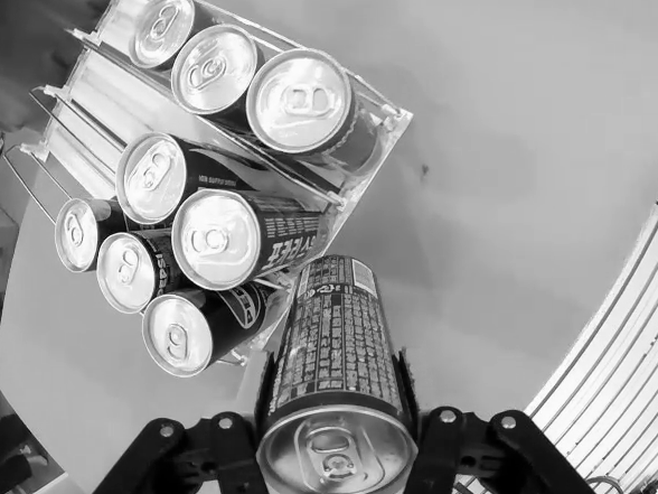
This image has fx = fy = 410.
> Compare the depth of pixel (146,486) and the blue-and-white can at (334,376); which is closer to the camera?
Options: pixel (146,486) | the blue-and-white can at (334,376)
pixel (146,486)
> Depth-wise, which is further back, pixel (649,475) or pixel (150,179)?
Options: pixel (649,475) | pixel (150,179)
pixel (649,475)
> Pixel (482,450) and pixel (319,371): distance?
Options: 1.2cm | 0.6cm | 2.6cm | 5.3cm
5.3cm
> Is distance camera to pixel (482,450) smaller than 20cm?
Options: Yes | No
Yes
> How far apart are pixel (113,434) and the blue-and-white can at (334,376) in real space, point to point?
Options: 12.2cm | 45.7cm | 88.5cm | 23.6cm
45.7cm
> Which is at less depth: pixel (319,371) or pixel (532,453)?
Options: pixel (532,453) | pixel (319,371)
pixel (532,453)
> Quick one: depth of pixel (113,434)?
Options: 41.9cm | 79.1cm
41.9cm
